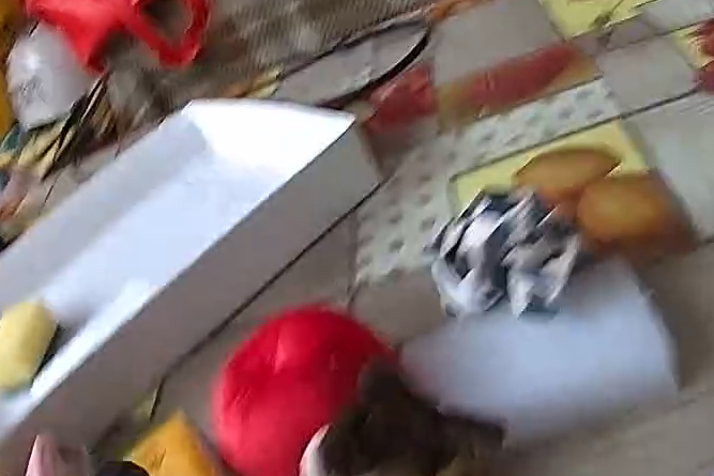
Prompt: Suppose I flip the picture like a mirror. Where does the white foam block at column 548, row 364 land relative to the red ball: right or left?
Response: left

Prompt: With image x growing to the right, if the target is the red ball and the gripper is at the white foam block at column 548, row 364, is the error (target x minus gripper x) negative or positive?
Response: negative

Prompt: If the arm reached for the image centre instead of the black-and-white cloth at column 505, row 257, which way would it need to shift to reach the black-and-white cloth at column 505, row 257, left or right?
Response: right

